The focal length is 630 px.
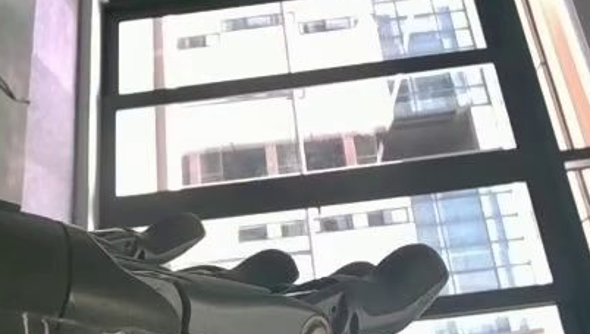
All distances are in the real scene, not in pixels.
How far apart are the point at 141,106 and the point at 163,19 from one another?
0.478 metres

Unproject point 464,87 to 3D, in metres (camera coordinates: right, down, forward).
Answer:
(0.804, -0.386, 3.014)

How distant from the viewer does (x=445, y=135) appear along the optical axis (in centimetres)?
294.8

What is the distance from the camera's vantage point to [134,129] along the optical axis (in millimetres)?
3019

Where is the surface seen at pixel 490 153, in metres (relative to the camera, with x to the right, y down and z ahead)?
(0.887, -0.070, 2.910)

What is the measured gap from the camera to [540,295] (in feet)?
8.807

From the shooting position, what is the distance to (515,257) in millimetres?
2765

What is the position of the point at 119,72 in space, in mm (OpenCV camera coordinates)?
(-876, -475, 3092)

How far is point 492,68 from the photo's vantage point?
3.031 metres

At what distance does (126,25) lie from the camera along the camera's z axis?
3.155 m

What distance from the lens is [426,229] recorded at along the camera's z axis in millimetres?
2825

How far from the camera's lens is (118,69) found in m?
3.096

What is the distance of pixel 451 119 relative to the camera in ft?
9.739
